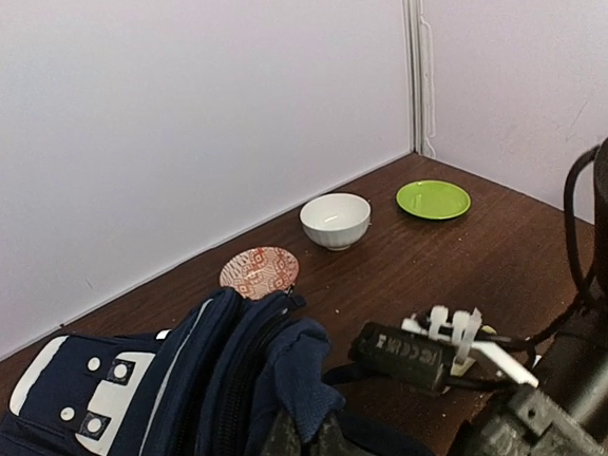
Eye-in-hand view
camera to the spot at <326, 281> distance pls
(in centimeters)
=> 55.7 cm.
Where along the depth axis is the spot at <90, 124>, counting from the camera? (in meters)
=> 0.485 m.
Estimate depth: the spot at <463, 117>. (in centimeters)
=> 82.1 cm.
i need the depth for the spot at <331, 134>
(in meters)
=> 0.786 m.
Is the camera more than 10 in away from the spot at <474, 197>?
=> Yes.
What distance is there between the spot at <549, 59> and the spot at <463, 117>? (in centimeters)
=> 28.7 cm.
